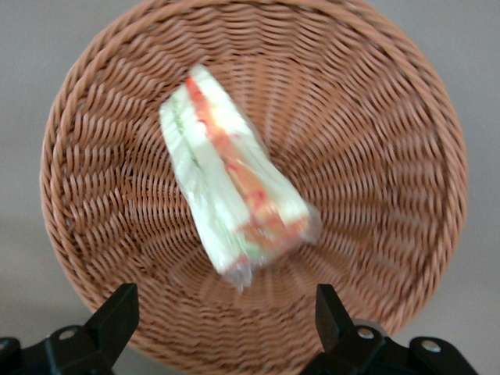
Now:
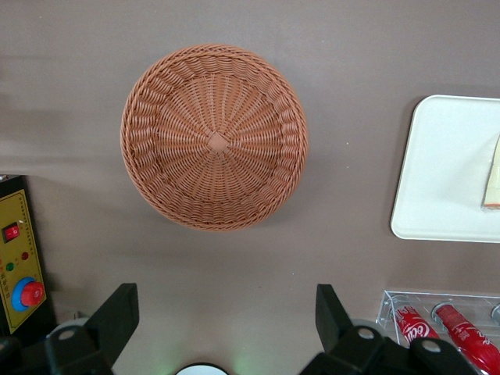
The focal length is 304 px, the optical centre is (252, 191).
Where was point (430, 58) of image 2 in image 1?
out of view
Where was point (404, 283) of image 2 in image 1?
out of view
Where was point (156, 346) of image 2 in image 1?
out of view
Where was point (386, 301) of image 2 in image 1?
out of view
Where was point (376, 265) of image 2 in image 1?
out of view
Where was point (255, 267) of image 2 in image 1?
out of view
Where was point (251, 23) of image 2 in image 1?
out of view
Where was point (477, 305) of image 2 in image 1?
out of view
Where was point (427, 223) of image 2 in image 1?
out of view
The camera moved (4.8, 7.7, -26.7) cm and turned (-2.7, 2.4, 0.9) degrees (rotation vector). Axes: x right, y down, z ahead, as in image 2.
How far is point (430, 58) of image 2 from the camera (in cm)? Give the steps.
Match in image 1: out of view, so can't triangulate
Depth ≈ 49.5 cm
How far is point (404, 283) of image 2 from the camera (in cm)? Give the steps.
Match in image 1: out of view, so can't triangulate
Depth ≈ 62.3 cm
